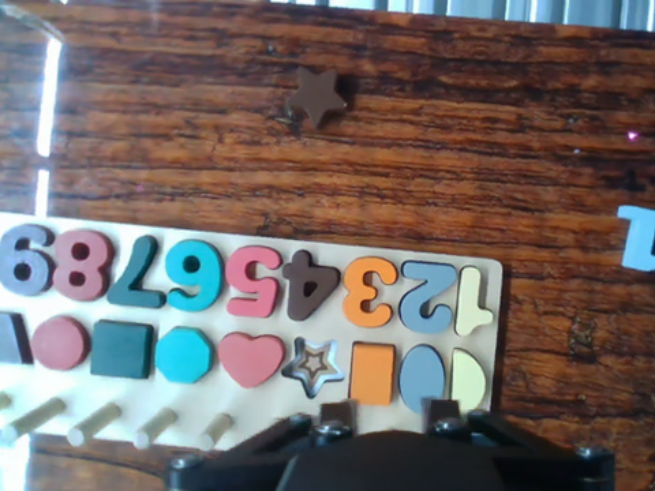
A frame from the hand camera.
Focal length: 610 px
Question: How long is the orange rectangle physically?
Answer: About 4.0 cm, I think.

Question: 1 cm of clearance, enough for the orange rectangle? Reply YES or NO.
Answer: NO

